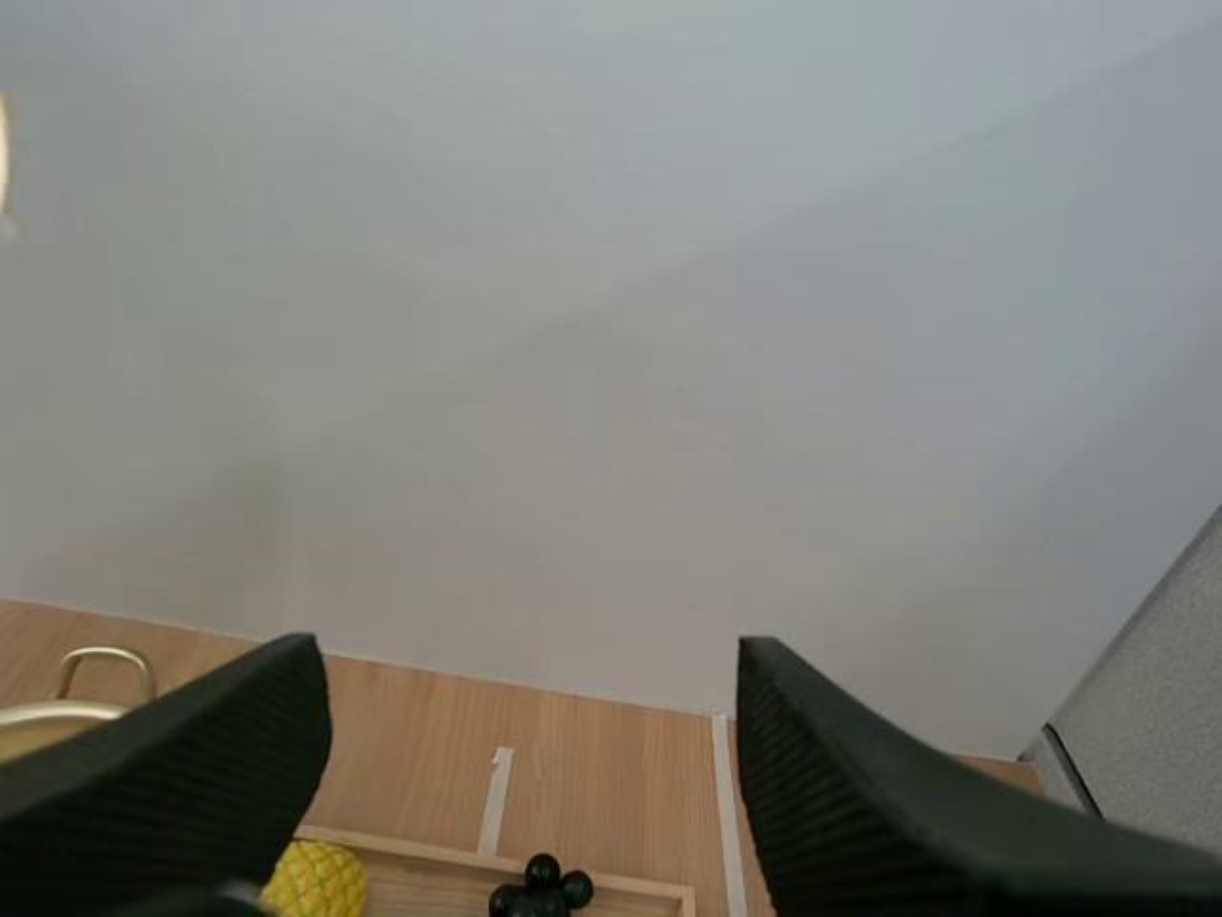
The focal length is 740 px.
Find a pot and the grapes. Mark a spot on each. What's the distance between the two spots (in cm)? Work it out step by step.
Pot: at (60, 703), depth ≈ 41.4 cm
Grapes: at (537, 883), depth ≈ 42.0 cm
Offset across the image ≈ 28.9 cm
Depth offset = 42.0 - 41.4 = 0.6 cm
Total distance = sqrt(offset across the image^2 + depth offset^2) = sqrt(28.9^2 + 0.6^2) = 28.9 cm
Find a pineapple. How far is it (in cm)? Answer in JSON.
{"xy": [314, 879], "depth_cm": 37.4}
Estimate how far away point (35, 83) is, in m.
0.354
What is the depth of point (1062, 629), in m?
0.529
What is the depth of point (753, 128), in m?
0.355
